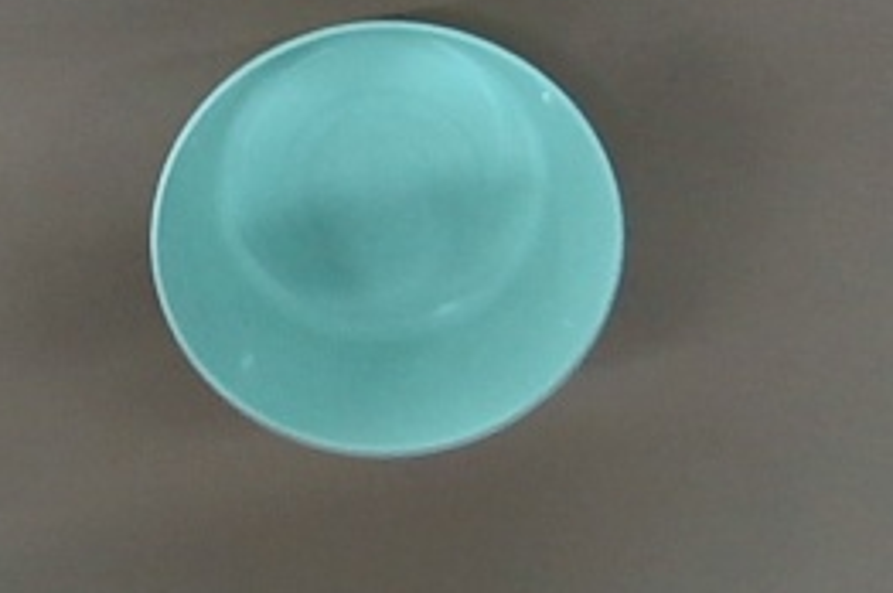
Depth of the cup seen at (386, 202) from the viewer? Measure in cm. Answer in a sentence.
The cup seen at (386, 202) has a depth from the camera of 38.0 cm.
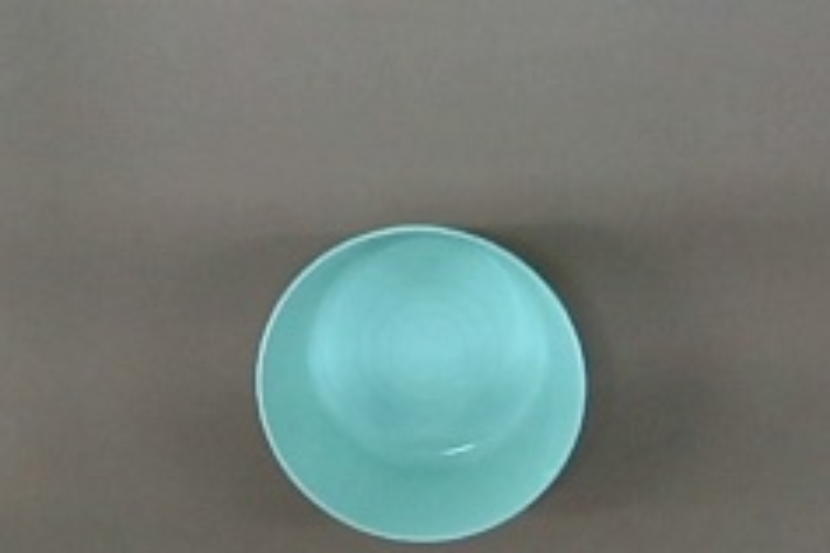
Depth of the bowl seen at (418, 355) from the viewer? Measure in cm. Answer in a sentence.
The bowl seen at (418, 355) has a depth from the camera of 53.7 cm.
